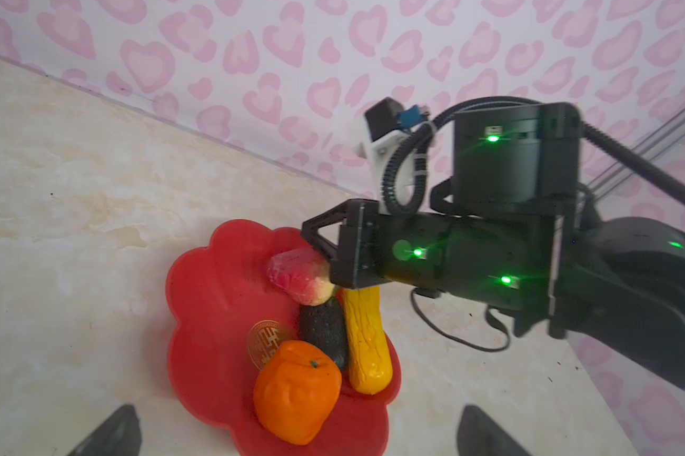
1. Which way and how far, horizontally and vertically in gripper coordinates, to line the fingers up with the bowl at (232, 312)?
The in-plane displacement from the gripper axis to the bowl at (232, 312) amounts to 2.5 inches to the left and 6.4 inches down.
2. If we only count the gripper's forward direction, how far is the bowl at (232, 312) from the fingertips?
Projected onto the approach axis, the distance from the fingertips to the bowl comes to 9.4 inches.
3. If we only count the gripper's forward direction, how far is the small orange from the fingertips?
Projected onto the approach axis, the distance from the fingertips to the small orange comes to 5.4 inches.
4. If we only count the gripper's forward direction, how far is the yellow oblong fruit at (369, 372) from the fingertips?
Projected onto the approach axis, the distance from the fingertips to the yellow oblong fruit comes to 7.4 inches.
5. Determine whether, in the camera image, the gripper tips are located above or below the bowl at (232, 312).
In the camera image, the gripper tips are below the bowl at (232, 312).
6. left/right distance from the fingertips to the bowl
The left-right offset of the bowl with respect to the end effector is 2.5 inches to the left.
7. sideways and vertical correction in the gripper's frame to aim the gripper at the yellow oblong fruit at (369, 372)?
The sideways and vertical offset from the gripper's axis to the yellow oblong fruit at (369, 372) is 3.0 inches to the right and 7.5 inches down.
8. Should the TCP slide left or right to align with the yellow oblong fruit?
With respect to the fingers, the yellow oblong fruit is located on the right.
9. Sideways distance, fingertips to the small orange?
The lateral shift required before the jaws line up with the small orange is 0.1 inches to the right.
